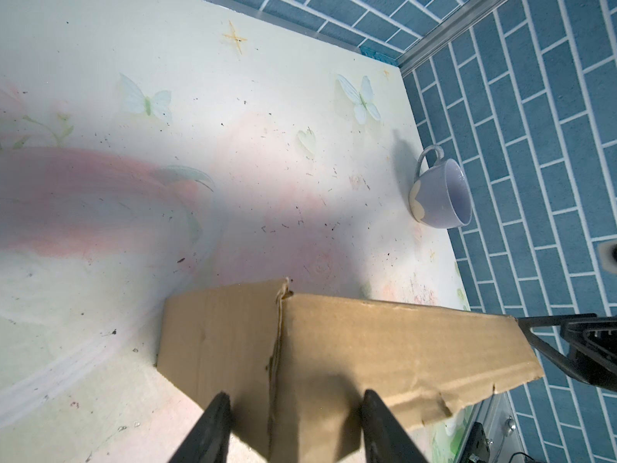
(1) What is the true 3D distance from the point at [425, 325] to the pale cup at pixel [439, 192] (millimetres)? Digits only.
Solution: 386
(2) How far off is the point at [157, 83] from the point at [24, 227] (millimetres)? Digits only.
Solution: 157
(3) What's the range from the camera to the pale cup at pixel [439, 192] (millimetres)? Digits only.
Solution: 475
